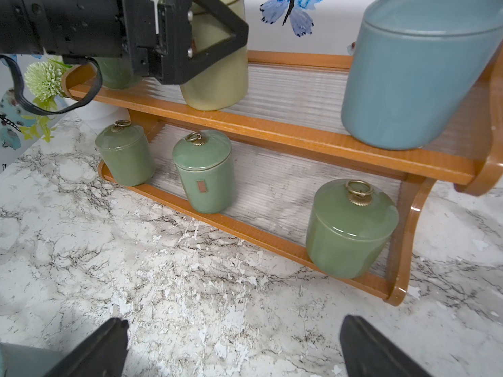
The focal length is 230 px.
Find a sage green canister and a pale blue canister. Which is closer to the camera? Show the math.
Sage green canister: at (354, 214), depth: about 21.1 cm
Pale blue canister: at (427, 44), depth: about 12.5 cm
Compare the depths: 12.5 < 21.1
Closer: pale blue canister
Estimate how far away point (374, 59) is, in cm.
14.6
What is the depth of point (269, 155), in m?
0.41
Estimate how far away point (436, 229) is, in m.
0.29
